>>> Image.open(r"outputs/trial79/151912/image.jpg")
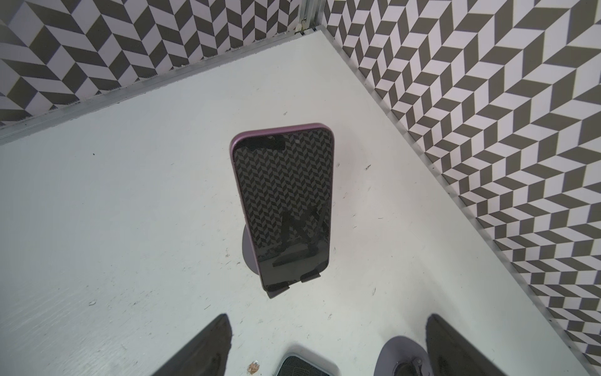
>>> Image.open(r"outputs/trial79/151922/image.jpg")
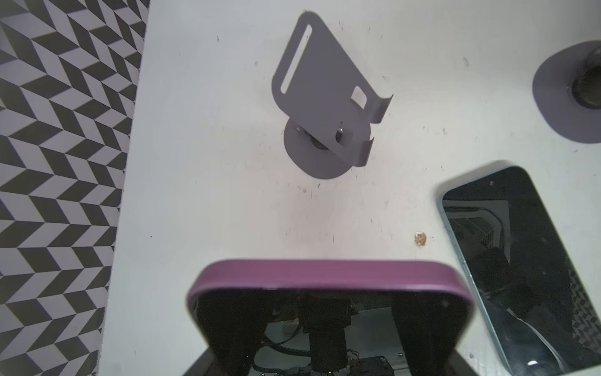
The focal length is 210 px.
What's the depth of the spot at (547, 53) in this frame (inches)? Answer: Somewhere near 7.7 inches.
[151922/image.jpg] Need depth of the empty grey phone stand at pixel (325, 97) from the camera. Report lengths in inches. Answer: Approximately 6.0 inches.
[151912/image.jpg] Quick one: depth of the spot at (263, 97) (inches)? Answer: About 12.8 inches from the camera.
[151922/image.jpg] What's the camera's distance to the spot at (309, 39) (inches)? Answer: 5.2 inches from the camera.
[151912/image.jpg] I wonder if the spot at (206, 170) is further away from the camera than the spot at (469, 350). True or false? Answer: true
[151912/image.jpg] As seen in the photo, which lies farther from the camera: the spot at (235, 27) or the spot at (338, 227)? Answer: I think the spot at (235, 27).
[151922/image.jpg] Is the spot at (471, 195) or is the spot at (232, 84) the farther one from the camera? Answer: the spot at (232, 84)
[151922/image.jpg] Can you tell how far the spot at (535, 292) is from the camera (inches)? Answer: Close to 6.5 inches.
